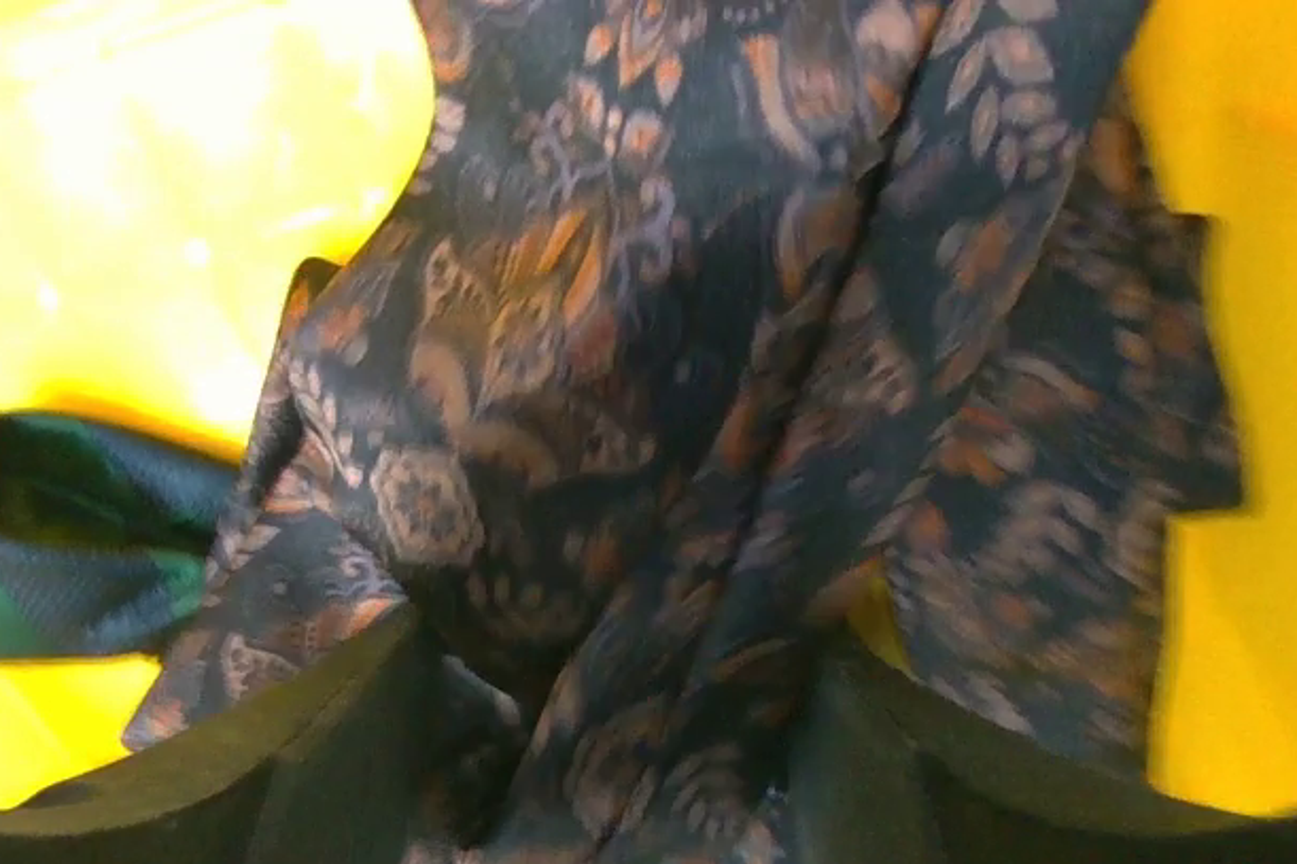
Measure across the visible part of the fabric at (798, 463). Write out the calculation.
True span ≈ 12.5 cm
Edges: (294, 280), (1162, 595)
Span in the image = √((1162 − 294)² + (595 − 280)²) = 923 px
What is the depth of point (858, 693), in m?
0.097
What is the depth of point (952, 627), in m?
0.132
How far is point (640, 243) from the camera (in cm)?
9.8
